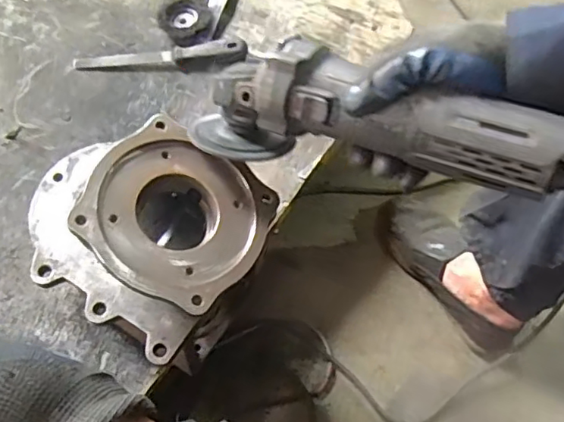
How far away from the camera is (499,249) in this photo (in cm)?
77.9

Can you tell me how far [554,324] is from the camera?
83.1 cm

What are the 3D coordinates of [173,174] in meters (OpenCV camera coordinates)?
(-0.098, -0.033, 0.518)

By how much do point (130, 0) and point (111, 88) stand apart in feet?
0.603

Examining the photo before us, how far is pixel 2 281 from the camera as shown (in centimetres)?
70.9

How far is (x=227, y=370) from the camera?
79.9 cm

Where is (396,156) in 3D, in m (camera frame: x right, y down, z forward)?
(0.084, -0.040, 0.450)

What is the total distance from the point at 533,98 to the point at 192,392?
22.23 inches

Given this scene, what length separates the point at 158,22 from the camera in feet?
3.060

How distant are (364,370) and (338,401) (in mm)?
59

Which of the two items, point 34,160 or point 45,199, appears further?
point 34,160

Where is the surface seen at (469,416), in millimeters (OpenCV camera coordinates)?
(254, 280, 801)

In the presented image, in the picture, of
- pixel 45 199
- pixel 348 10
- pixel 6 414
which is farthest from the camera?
pixel 348 10

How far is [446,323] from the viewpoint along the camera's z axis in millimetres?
860

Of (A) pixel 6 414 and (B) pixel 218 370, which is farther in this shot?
(B) pixel 218 370

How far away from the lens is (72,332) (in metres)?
0.683

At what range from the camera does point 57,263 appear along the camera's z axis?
0.559 metres

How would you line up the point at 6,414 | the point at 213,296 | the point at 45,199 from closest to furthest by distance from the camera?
the point at 6,414 → the point at 213,296 → the point at 45,199

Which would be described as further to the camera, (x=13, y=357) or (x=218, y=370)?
(x=218, y=370)

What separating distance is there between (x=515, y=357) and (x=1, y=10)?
0.965 metres

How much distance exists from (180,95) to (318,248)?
313mm

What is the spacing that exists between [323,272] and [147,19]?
492 millimetres

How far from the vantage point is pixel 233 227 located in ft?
1.664
